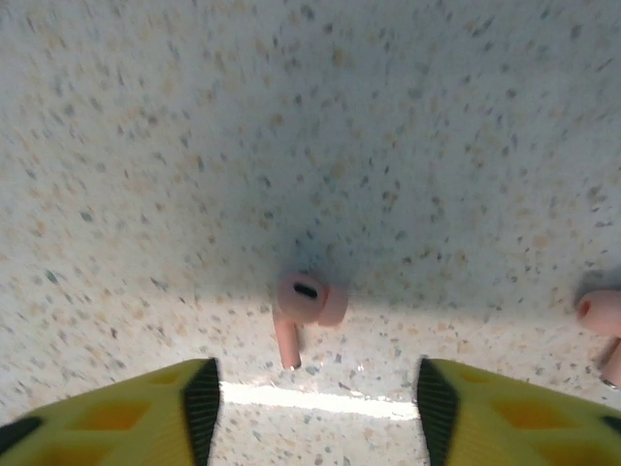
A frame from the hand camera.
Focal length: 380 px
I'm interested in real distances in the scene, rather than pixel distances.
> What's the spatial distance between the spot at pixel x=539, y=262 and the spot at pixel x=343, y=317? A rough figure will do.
63mm
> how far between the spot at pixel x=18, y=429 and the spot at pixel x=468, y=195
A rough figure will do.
118mm
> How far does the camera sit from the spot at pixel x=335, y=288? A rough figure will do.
123mm
